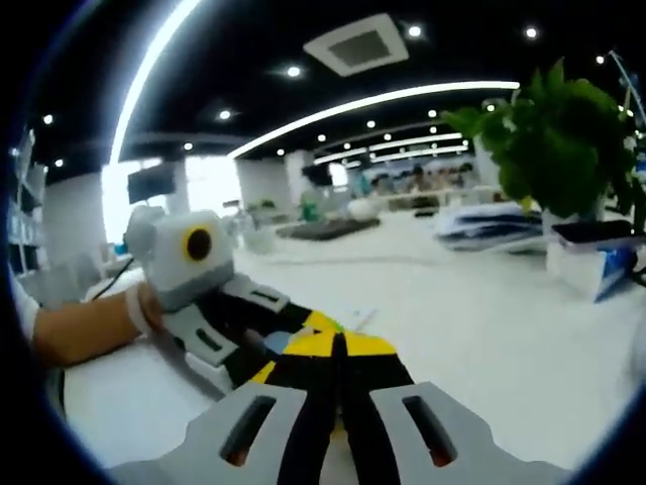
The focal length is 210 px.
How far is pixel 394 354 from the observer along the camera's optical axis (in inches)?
3.26

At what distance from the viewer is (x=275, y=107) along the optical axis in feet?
11.082

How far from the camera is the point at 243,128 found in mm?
3970

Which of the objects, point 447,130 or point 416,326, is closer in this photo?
point 416,326

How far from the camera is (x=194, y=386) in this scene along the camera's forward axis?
0.110 m

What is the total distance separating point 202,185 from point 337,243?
475.3 centimetres

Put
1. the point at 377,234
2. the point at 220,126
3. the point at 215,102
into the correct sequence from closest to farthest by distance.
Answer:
the point at 377,234, the point at 215,102, the point at 220,126

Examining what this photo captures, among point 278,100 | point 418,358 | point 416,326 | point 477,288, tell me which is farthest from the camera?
point 278,100

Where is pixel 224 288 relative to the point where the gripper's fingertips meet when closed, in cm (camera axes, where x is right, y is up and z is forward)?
(-10.3, 1.2, 3.1)

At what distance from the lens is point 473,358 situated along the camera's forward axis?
0.107m

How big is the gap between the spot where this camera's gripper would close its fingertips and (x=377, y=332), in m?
0.055

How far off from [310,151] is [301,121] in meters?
1.279

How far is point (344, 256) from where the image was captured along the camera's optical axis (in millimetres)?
421

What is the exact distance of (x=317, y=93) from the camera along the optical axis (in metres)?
3.122

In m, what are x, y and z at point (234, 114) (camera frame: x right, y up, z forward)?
(-1.867, 2.272, 3.235)

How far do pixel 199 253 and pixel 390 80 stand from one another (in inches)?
151.10

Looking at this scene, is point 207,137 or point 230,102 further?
point 207,137

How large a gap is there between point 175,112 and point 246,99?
4.214 feet

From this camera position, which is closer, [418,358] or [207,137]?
[418,358]

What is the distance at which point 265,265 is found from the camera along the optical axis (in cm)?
44.2

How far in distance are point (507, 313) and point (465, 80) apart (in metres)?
4.068

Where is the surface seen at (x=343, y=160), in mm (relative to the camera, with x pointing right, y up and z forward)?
(221, 1834, 4957)

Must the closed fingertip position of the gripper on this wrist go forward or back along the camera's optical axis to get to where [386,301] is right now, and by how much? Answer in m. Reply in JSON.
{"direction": "forward", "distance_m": 0.091}

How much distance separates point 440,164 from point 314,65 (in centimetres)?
368.5

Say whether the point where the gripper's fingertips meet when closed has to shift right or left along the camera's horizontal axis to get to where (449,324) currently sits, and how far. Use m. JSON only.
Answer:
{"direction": "right", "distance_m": 0.087}

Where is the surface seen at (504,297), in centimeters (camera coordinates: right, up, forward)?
(17.1, -6.2, 16.0)

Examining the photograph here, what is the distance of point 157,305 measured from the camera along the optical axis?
0.361 ft
